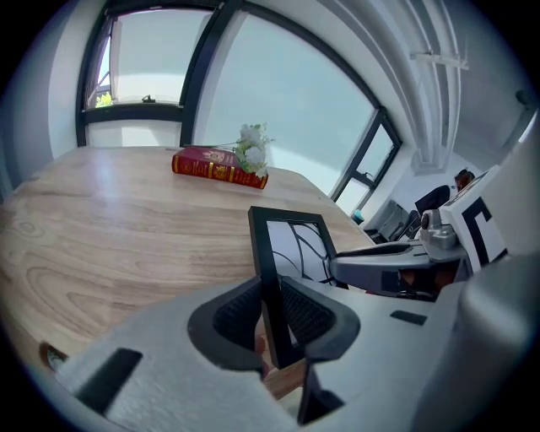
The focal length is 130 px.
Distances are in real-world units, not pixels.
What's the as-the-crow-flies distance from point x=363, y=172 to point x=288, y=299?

202.1 cm

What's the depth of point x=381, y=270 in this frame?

7.8 cm

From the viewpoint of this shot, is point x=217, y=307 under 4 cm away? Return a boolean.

false

